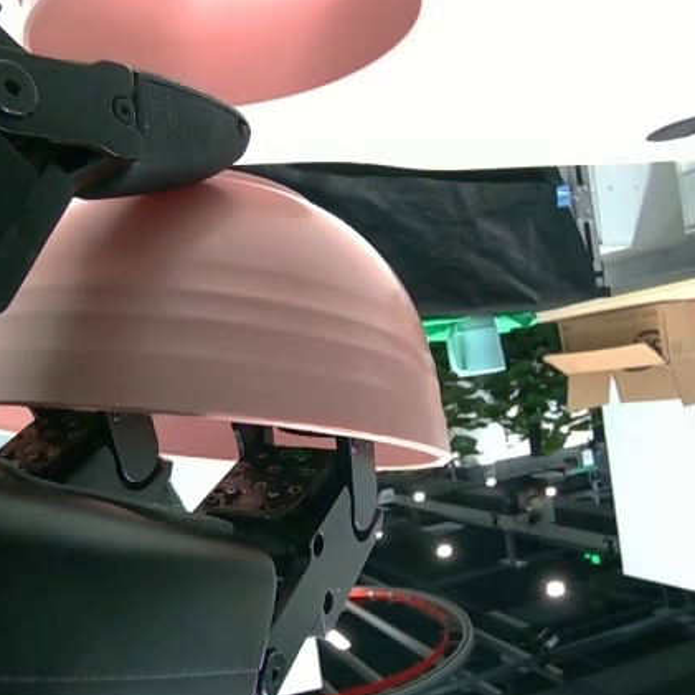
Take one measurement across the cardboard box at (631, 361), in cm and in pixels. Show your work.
Actual size ≈ 28.2 cm
Endpoints: (622, 309), (638, 400)
Size in the image = √((638 - 622)² + (400 - 309)²) = 92 px
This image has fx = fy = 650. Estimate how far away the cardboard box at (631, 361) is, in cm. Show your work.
Distance = focal length × actual size / size in the image = 650 × 28.2 / 92 = 199.2 cm
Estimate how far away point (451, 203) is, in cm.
91.1
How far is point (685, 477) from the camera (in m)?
1.993
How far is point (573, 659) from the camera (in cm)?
400.5
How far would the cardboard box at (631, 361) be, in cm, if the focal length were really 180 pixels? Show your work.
Distance = focal length × actual size / size in the image = 180 × 28.2 / 92 = 55.2 cm
